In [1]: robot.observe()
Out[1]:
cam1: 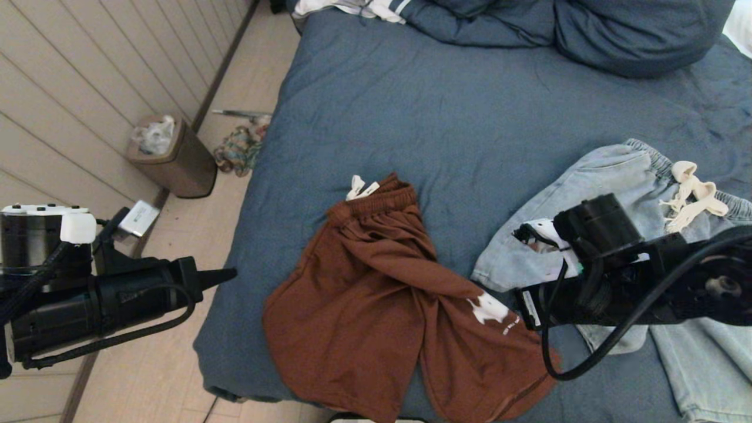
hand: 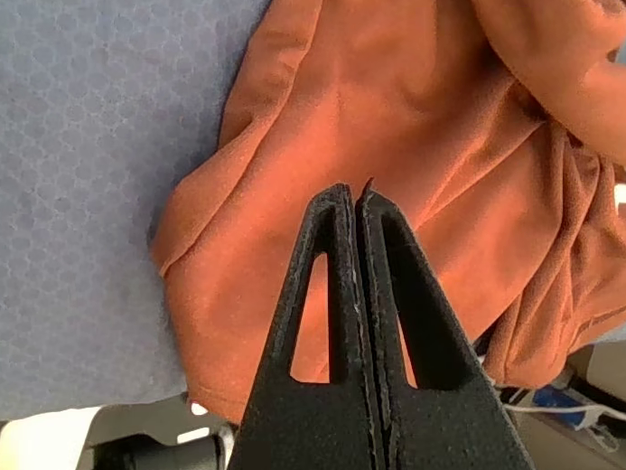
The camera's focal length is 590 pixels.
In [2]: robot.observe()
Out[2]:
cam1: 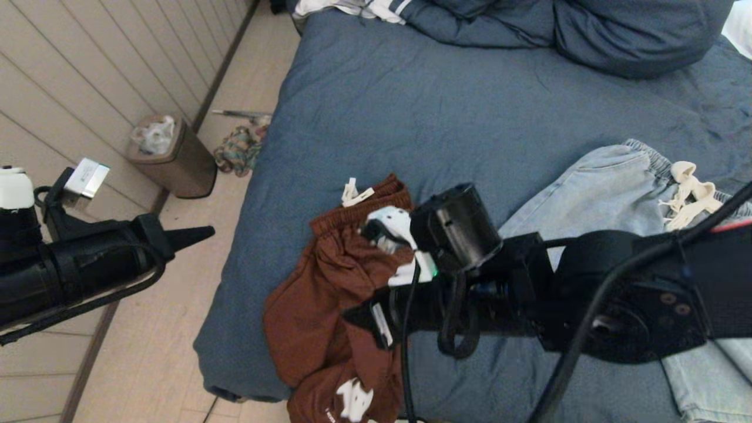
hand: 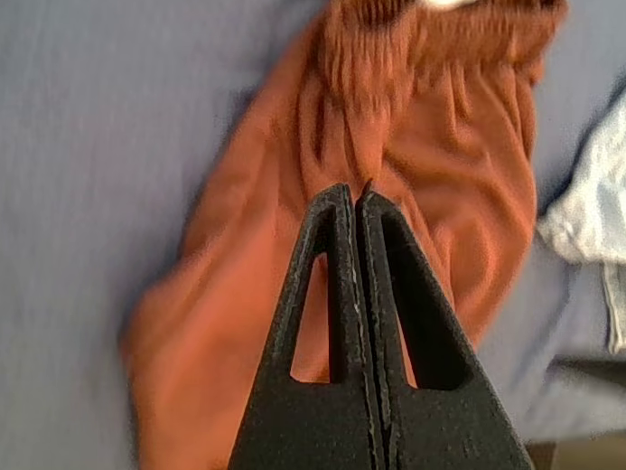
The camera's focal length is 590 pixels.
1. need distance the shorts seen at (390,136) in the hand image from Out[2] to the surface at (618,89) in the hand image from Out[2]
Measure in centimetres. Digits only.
31.9
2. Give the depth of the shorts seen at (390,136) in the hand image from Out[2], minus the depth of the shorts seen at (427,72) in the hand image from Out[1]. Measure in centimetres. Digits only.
4.3
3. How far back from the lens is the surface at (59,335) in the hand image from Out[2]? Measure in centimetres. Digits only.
27.5
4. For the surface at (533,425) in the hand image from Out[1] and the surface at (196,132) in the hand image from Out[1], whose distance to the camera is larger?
surface at (533,425) in the hand image from Out[1]
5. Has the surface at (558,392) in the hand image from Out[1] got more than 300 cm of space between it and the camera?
no
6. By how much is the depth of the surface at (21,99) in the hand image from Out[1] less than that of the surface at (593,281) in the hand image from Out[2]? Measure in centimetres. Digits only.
37.2
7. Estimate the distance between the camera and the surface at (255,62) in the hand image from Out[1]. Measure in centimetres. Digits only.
23.3
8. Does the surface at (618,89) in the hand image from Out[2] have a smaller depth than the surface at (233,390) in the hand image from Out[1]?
no
